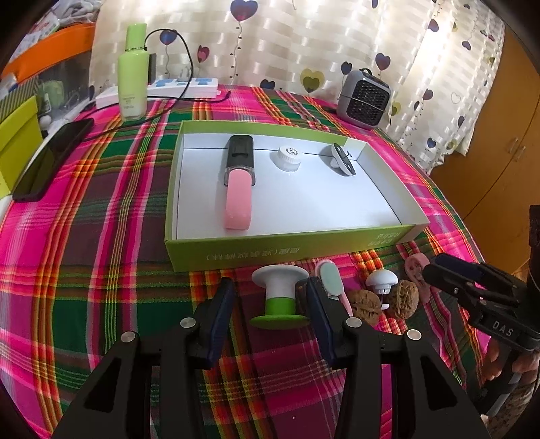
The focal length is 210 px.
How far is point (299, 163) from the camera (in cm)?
20.8
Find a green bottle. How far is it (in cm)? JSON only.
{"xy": [128, 105], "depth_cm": 20.5}
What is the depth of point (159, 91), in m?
0.28
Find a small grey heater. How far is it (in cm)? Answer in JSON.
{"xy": [364, 99], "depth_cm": 35.3}
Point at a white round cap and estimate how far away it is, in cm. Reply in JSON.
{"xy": [289, 157], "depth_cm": 19.9}
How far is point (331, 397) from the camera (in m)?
0.09
